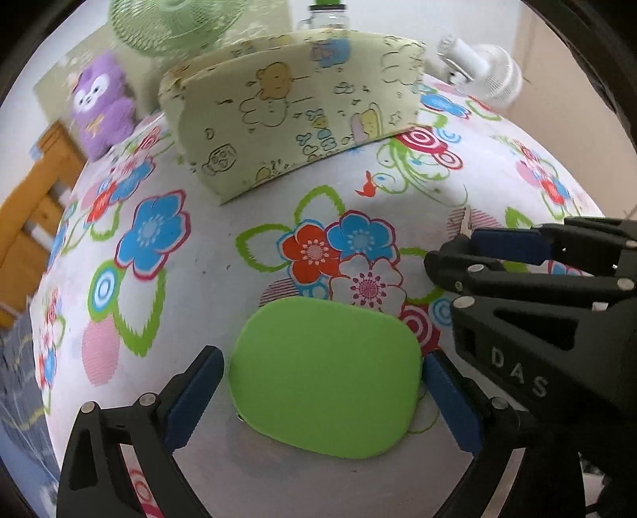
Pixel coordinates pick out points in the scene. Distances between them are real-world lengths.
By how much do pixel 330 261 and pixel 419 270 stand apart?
0.053m

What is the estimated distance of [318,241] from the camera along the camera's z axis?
0.483 feet

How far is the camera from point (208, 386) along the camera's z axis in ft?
0.286

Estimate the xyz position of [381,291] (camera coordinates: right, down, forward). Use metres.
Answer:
(0.033, 0.007, 0.130)

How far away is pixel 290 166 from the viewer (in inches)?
6.56

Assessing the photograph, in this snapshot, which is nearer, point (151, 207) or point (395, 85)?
point (395, 85)

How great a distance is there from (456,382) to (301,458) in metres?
0.079

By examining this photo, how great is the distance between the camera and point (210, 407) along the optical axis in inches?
4.21

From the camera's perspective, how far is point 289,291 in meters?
0.134

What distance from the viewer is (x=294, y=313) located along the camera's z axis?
0.374 feet

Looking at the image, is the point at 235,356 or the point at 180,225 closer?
the point at 235,356

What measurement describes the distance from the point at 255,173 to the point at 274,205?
2.7 cm

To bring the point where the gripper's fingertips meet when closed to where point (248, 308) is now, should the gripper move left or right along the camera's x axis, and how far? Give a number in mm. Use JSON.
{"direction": "left", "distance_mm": 40}

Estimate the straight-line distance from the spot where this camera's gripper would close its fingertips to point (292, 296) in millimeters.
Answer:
30

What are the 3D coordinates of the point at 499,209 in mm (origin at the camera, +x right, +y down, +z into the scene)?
(143, -55, 153)

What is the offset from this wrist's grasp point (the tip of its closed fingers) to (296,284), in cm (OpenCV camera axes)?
(-1.3, -3.2, 0.5)

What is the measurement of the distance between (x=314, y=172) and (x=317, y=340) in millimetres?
128

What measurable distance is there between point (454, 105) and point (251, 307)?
0.363 meters

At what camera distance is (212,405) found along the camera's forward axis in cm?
10.7

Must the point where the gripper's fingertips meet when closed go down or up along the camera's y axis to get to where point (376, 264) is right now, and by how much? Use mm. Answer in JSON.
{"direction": "up", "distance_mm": 43}

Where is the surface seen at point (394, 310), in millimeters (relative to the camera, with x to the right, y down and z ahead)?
(39, 17, 125)

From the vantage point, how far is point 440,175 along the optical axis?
0.558ft

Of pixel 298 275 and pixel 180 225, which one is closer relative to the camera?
pixel 298 275

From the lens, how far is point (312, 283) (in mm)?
135

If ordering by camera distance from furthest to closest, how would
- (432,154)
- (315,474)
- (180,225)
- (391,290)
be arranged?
(432,154), (180,225), (391,290), (315,474)

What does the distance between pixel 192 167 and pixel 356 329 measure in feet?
0.443

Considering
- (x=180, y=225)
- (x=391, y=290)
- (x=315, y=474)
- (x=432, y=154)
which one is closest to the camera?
(x=315, y=474)
